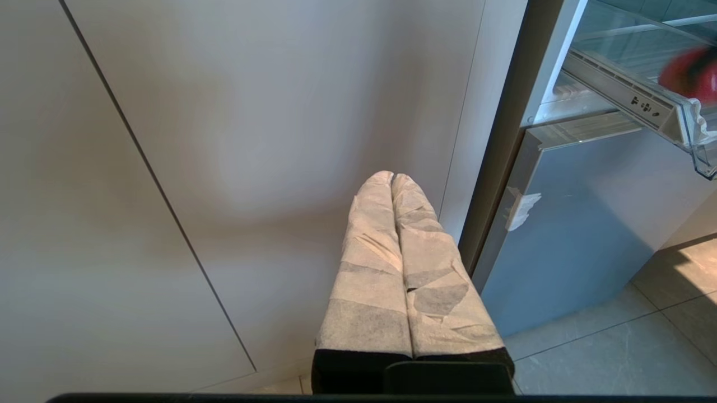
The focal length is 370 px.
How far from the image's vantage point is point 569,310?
1.174m

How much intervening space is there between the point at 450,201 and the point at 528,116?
0.211 meters

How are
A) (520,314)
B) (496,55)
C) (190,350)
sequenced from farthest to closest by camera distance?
(520,314) > (190,350) > (496,55)

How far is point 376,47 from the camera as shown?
1.478 ft

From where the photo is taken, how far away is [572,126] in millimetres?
609

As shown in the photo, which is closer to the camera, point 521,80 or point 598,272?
point 521,80

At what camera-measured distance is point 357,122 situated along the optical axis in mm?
516

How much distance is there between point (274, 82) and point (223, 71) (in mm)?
58

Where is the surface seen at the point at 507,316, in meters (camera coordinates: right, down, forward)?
(0.417, 0.316, 1.034)

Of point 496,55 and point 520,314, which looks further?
point 520,314

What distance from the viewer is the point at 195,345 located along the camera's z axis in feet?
2.491

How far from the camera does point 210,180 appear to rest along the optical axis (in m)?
0.493

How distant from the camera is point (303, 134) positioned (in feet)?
1.637

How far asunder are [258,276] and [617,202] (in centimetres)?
74.8

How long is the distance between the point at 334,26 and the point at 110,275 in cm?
48.0

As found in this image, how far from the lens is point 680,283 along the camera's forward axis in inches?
50.63

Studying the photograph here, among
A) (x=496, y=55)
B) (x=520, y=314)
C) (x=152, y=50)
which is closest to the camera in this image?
(x=152, y=50)

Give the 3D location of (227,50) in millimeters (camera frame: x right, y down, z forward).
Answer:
(-144, -167, 391)

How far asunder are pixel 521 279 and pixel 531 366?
398 mm

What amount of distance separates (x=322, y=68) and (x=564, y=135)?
410mm

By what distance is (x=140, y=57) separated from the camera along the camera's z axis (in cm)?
36.5

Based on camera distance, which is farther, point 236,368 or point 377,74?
point 236,368

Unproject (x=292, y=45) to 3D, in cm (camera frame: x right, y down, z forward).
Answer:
(-7.8, -18.2, 41.3)
